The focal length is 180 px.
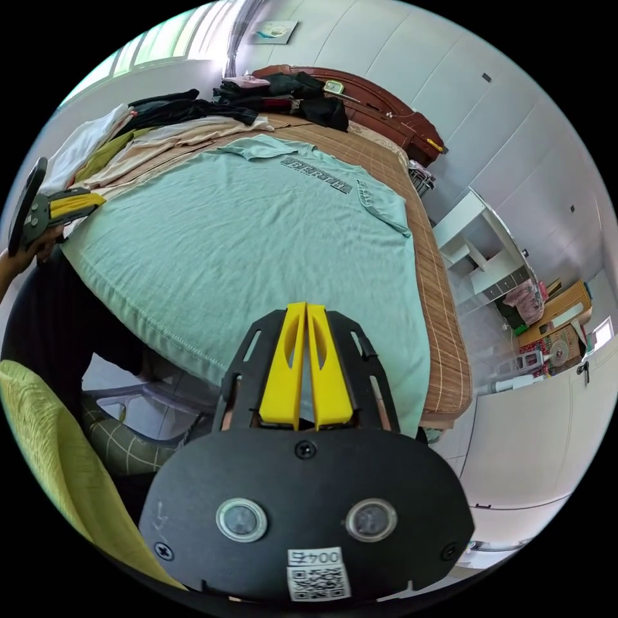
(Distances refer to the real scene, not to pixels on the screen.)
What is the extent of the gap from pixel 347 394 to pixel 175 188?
40.3 cm

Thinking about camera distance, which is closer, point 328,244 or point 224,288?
point 224,288

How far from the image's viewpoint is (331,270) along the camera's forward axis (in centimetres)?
23.5

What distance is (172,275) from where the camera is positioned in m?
0.150

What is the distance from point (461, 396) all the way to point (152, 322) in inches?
16.45

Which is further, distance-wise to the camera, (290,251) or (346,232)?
(346,232)

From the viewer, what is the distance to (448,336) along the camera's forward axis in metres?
0.264

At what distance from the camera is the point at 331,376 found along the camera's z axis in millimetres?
73

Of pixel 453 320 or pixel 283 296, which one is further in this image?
pixel 453 320

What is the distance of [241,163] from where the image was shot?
31.9cm

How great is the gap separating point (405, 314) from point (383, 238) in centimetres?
18.9

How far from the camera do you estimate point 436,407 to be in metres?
0.189

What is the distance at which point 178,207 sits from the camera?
8.08 inches

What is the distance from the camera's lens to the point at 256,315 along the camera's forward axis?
6.36 inches

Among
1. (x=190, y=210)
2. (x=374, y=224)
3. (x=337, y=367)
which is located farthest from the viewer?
(x=374, y=224)

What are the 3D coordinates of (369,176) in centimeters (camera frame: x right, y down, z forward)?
(20.7, -48.7, 50.7)

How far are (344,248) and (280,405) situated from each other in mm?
268

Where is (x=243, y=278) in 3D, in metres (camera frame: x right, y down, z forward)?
(-0.069, -0.036, 0.175)

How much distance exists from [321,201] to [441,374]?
38.2 centimetres

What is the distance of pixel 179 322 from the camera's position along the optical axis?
138 mm

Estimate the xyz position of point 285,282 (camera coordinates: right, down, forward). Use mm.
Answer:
(-28, -34, 192)

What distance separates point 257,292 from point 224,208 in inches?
6.97

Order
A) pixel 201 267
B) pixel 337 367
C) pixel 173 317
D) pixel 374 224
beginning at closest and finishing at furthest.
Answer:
pixel 337 367 < pixel 173 317 < pixel 201 267 < pixel 374 224
